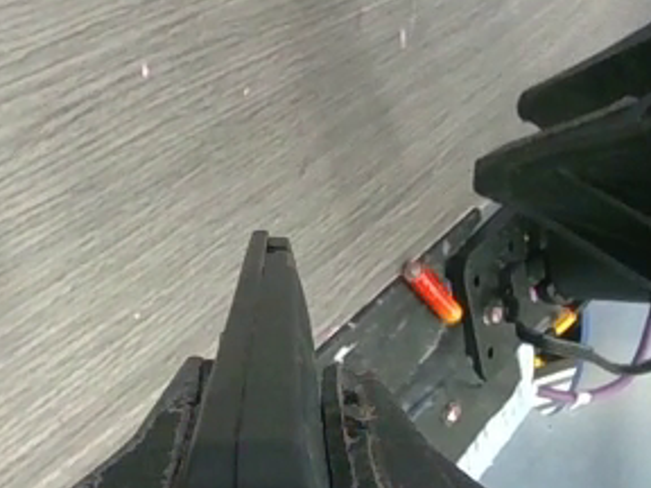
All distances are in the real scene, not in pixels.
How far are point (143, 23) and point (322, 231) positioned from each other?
0.388 ft

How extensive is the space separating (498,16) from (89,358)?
1.018ft

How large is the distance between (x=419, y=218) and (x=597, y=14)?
10.04 inches

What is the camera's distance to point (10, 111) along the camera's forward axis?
270mm

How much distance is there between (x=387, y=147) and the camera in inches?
16.86

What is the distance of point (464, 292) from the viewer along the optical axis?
0.472 meters

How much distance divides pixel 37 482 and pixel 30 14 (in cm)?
13.4

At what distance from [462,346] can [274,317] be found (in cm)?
36.7

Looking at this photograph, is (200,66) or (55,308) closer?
(55,308)

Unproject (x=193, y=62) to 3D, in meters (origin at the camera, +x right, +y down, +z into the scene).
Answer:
(-0.045, -0.061, 0.329)

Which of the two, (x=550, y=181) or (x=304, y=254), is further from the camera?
(x=304, y=254)

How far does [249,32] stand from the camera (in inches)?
13.84

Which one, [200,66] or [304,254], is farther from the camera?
[304,254]

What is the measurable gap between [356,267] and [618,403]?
13.25 inches

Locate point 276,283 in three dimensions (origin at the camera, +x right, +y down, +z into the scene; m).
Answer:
(-0.007, 0.006, 0.141)

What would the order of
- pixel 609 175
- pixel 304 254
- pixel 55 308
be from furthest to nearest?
pixel 304 254 > pixel 609 175 > pixel 55 308

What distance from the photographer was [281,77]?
14.44 inches

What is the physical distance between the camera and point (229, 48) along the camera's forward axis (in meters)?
0.343

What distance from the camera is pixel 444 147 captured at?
0.468 meters

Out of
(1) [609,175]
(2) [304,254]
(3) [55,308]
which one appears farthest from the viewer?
(2) [304,254]

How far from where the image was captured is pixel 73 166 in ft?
0.946

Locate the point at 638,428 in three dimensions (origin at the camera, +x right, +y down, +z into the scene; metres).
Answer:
(0.227, 0.134, 0.709)

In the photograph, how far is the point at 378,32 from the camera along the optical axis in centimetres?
41.9
